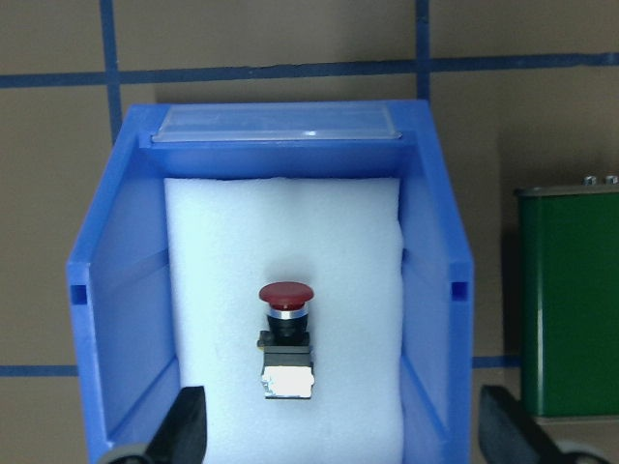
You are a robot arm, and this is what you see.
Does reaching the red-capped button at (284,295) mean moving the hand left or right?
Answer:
Left.
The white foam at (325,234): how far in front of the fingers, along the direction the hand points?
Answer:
Roughly 17.3 centimeters.
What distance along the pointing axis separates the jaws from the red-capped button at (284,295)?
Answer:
Roughly 13.9 centimeters.
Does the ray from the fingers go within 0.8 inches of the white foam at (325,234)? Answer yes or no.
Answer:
No.
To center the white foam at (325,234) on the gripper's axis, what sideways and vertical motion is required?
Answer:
Left by 0.4 centimeters; up by 3.8 centimeters.
